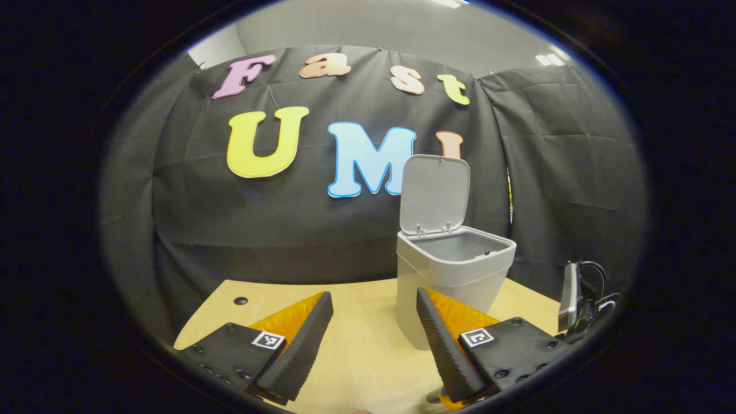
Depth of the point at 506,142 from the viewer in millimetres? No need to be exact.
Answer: ~799 millimeters.
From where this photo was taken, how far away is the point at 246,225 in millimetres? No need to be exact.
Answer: ~567 millimeters.
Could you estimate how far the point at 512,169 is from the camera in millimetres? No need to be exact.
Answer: ~784 millimeters.
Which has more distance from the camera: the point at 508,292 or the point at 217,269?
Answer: The point at 217,269.
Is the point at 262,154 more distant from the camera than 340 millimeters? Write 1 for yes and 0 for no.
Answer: 1
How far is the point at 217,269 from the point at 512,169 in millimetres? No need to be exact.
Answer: ~1576 millimeters.
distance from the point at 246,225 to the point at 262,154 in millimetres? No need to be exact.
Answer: ~307 millimeters.
